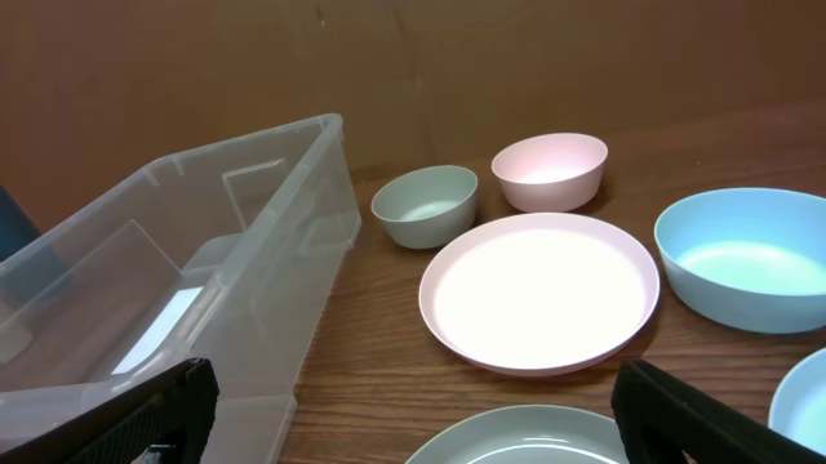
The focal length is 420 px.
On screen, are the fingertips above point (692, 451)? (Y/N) Y.
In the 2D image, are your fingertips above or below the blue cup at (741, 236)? The fingertips appear below the blue cup at (741, 236) in the 2D image.
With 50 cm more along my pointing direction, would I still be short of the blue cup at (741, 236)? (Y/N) N
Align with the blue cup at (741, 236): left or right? Pretty sure it's right.
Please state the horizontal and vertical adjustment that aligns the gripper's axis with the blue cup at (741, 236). Go 26.5 cm right and 7.2 cm down.
